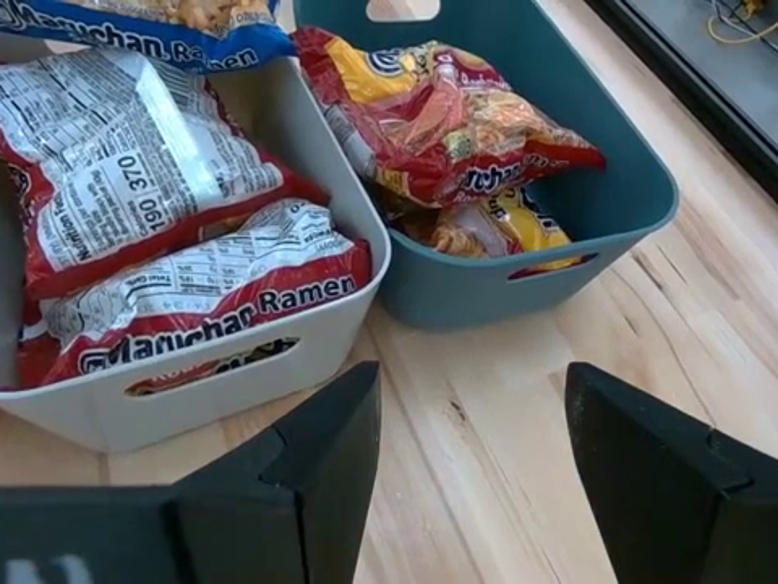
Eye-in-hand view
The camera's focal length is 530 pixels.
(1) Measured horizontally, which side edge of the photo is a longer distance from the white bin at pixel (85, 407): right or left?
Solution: Right.
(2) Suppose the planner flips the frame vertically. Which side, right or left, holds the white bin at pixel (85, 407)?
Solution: Left.
